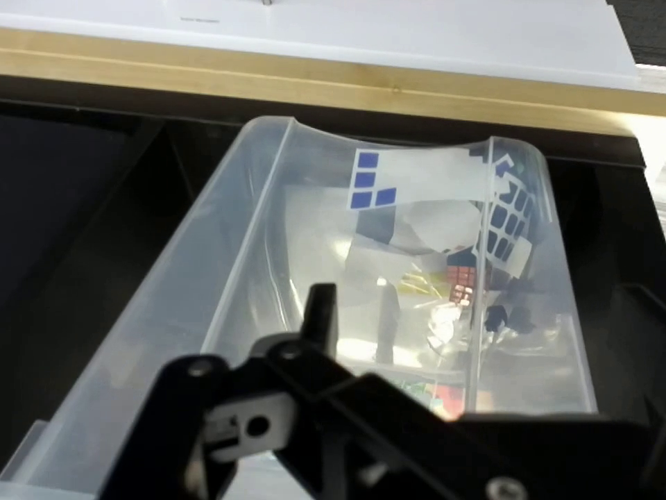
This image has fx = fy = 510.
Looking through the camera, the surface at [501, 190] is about 339 mm away.
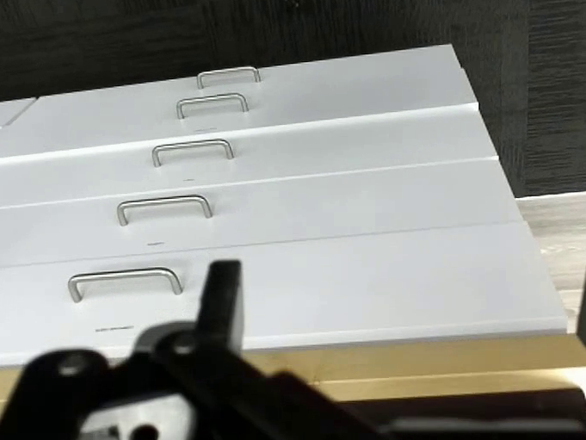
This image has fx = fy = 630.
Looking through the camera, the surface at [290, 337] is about 527 mm away.
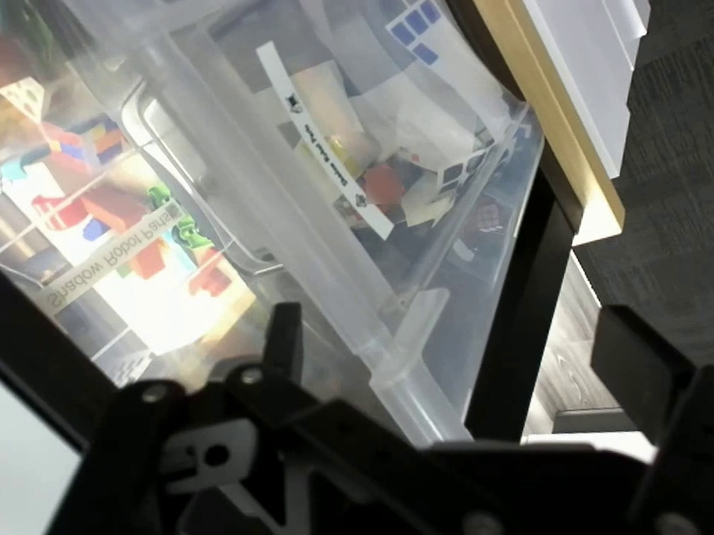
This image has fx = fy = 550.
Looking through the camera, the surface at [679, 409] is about 101 mm away.
